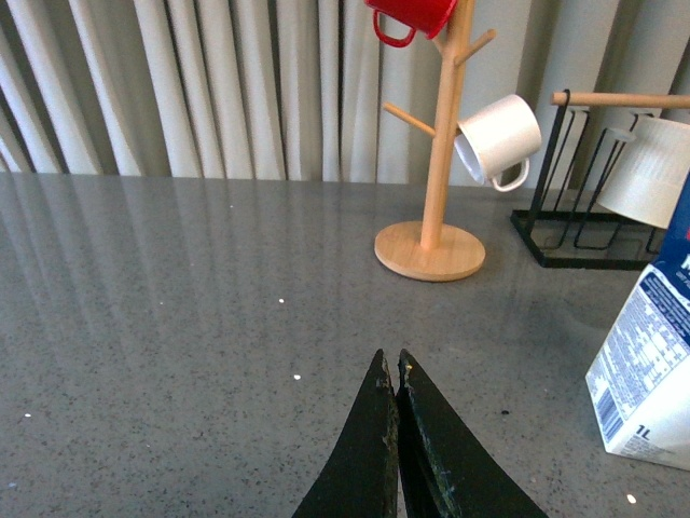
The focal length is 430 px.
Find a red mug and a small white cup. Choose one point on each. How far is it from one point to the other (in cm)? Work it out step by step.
Red mug: pixel (416, 15), depth ≈ 35.4 cm
Small white cup: pixel (498, 138), depth ≈ 41.8 cm
Gap across the image ≈ 12.3 cm
Depth gap = 41.8 - 35.4 = 6.4 cm
Straight-line distance = √(gap across the image² + depth gap²) = √(12.3² + 6.4²) = 13.9 cm
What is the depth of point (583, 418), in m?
0.310
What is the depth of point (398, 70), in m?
0.605
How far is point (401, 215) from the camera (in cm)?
61.2
